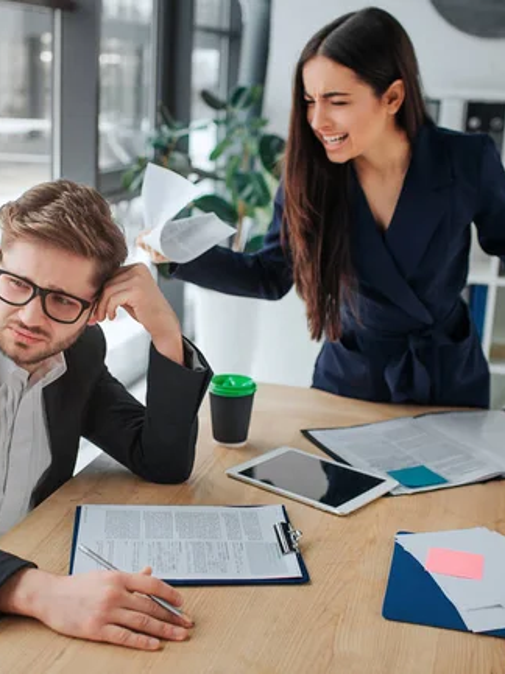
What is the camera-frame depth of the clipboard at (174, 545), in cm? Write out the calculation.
Edges: (72, 548), (299, 548)
Real size parallel to the image plane ≈ 32.1 cm
Size in pixels = 299 - 72 = 227 px
Focal length ≈ 940 px
Depth = focal length · real size / size in pixels = 940 · 32.1 / 227 = 132.9 cm
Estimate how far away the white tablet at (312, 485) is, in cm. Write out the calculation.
Edges: (226, 471), (396, 485)
Real size parallel to the image plane ≈ 29.0 cm
Size in pixels = √((396 - 226)² + (485 - 471)²) = 171 px
Depth = focal length · real size / size in pixels = 940 · 29.0 / 171 = 159.4 cm
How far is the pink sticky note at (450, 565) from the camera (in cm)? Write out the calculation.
Edges: (425, 559), (483, 567)
Real size parallel to the image plane ≈ 8.3 cm
Size in pixels = √((483 - 425)² + (567 - 559)²) = 59 px
Depth = focal length · real size / size in pixels = 940 · 8.3 / 59 = 132.2 cm
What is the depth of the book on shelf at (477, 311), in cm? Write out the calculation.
Edges: (485, 284), (480, 337)
Real size parallel to the image plane ≈ 20.4 cm
Size in pixels = √((485 - 480)² + (337 - 284)²) = 53 px
Depth = focal length · real size / size in pixels = 940 · 20.4 / 53 = 361.8 cm
